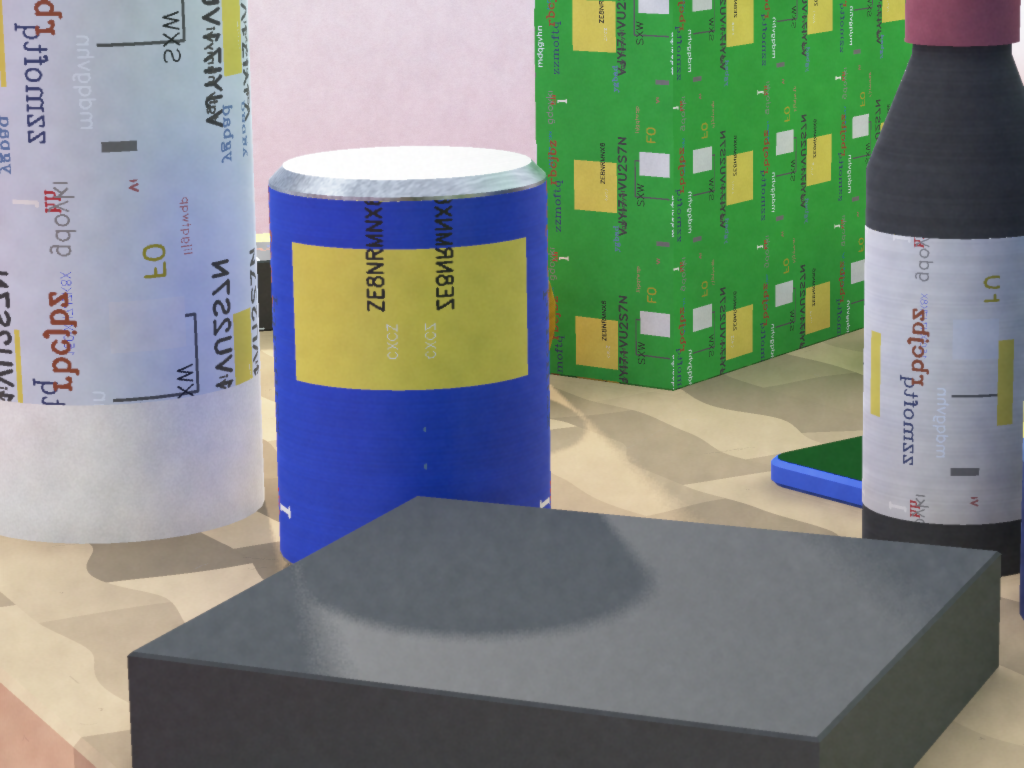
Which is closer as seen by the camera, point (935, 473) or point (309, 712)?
point (309, 712)

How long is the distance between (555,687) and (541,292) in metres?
0.194

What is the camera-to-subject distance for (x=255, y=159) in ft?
14.503

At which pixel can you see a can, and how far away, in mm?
(407, 334), 717 mm

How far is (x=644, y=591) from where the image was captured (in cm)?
63.2

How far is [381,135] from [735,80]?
3.706m

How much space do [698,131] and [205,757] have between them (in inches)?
17.08

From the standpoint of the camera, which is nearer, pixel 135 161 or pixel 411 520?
pixel 411 520

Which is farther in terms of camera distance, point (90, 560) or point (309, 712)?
point (90, 560)

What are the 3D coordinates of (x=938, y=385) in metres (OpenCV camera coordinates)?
(0.112, 0.000, 0.733)

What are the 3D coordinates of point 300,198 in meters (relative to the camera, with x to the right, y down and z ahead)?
(-0.054, -0.048, 0.721)

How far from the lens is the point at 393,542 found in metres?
0.676

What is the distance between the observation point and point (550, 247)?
99.7 cm

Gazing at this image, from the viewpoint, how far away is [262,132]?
14.523 feet

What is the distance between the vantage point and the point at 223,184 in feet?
2.595

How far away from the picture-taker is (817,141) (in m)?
1.037

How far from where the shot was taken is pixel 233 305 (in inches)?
31.52

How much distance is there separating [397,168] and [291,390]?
65mm
